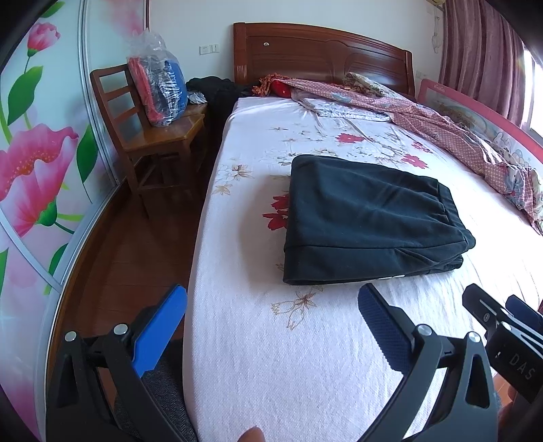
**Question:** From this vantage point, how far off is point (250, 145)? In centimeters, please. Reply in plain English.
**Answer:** About 54.8 centimetres from the camera.

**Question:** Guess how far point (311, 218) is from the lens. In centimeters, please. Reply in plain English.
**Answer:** Roughly 25.7 centimetres from the viewpoint.

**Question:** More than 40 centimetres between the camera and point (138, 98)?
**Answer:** yes

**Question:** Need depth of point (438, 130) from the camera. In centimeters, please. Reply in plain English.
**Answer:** 72.4 centimetres from the camera.

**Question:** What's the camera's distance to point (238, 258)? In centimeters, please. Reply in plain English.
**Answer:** I'd say 27.6 centimetres.

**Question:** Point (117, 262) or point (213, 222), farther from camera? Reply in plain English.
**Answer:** The farther one is point (117, 262).

